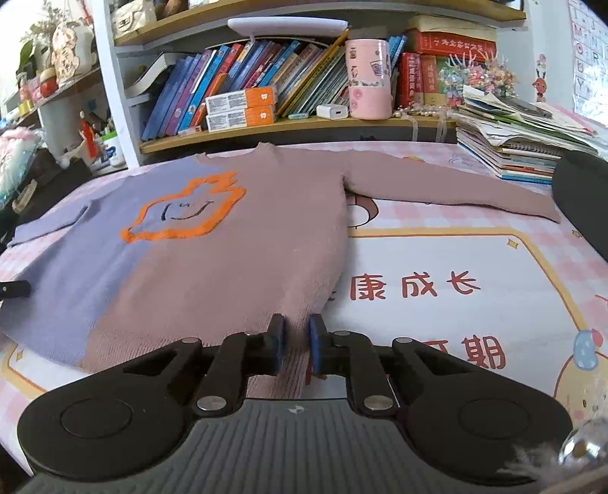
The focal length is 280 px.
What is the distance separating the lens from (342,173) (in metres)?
0.337

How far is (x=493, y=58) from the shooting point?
40.4cm

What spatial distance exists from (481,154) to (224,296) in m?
0.448

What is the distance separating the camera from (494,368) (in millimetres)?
127

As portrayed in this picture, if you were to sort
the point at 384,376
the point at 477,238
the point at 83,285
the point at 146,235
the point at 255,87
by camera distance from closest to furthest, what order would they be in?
the point at 384,376, the point at 83,285, the point at 477,238, the point at 146,235, the point at 255,87

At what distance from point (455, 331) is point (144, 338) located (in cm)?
19.2

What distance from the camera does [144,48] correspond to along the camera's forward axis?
515 millimetres

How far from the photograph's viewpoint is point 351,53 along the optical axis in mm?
423

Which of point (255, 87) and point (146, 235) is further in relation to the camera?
point (255, 87)

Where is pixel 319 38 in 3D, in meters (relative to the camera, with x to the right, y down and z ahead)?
(0.051, -0.446, 0.466)

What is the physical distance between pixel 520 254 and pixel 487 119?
26.0 cm

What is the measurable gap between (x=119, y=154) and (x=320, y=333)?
2.552ft

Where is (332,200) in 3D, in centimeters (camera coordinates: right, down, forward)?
(3.7, -5.1, 26.8)

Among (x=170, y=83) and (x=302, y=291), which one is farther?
(x=170, y=83)

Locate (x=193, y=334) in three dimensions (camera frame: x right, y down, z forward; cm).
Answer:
(-5.8, 4.6, 15.1)

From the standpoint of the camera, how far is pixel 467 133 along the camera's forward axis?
40.9cm

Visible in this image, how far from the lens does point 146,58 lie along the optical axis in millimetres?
564

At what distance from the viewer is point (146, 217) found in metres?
0.320

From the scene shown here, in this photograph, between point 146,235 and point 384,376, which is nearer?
point 384,376

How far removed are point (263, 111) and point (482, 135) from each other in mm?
414

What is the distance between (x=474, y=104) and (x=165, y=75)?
65.6cm

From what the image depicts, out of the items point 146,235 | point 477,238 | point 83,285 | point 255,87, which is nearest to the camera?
point 83,285

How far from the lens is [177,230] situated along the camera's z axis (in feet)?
0.918
